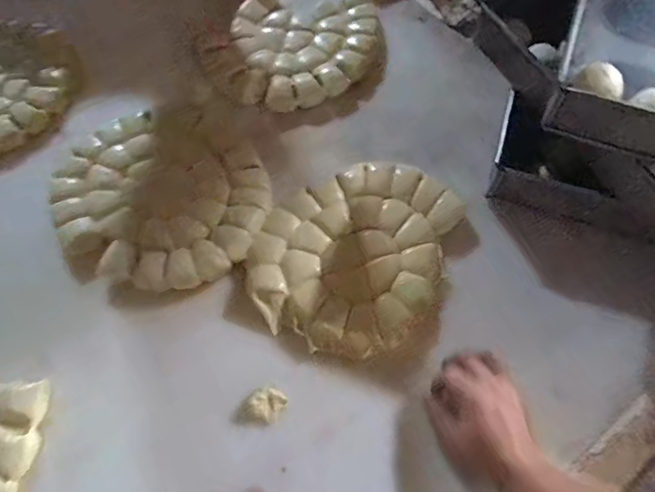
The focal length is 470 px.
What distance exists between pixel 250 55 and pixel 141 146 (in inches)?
8.14

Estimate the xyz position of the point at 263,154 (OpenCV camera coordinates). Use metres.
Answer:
(-0.087, -0.125, 0.634)

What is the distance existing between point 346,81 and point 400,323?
1.179 ft

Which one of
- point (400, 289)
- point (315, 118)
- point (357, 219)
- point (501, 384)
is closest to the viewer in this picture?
point (501, 384)

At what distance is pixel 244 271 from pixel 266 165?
16.1 centimetres

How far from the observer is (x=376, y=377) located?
0.496 meters

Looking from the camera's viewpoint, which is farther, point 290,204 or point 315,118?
point 315,118

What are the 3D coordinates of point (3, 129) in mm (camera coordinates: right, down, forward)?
(-458, -165, 664)

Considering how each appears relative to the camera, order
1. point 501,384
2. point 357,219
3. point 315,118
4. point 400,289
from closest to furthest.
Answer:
point 501,384 < point 400,289 < point 357,219 < point 315,118

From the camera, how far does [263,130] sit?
0.651 metres

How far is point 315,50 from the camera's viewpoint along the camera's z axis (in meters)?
0.703

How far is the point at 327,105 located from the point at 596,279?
412mm

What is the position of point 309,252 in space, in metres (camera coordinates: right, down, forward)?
(-0.021, 0.007, 0.548)

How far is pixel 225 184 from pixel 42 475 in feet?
1.209

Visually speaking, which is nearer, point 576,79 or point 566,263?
point 576,79

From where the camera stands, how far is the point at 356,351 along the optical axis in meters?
0.497

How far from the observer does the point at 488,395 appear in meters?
0.433

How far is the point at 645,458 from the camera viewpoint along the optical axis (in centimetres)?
45.4

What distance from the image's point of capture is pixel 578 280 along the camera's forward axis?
547 millimetres

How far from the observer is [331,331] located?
50.3 cm

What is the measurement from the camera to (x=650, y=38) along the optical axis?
1.684ft

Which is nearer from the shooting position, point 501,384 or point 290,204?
point 501,384

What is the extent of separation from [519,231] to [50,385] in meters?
0.561
